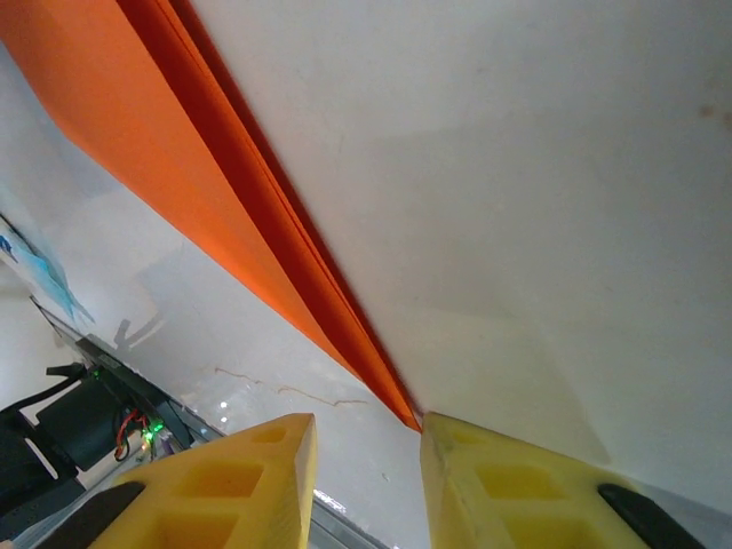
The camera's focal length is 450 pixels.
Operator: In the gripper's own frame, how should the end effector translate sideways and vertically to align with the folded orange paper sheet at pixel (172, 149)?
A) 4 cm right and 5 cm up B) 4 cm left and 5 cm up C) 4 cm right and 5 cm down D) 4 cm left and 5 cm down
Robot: B
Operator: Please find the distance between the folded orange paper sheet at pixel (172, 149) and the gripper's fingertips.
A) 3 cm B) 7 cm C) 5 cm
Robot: B
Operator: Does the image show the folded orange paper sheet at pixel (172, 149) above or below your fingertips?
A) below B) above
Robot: B
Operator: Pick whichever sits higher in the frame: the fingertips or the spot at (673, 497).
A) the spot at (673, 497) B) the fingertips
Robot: B
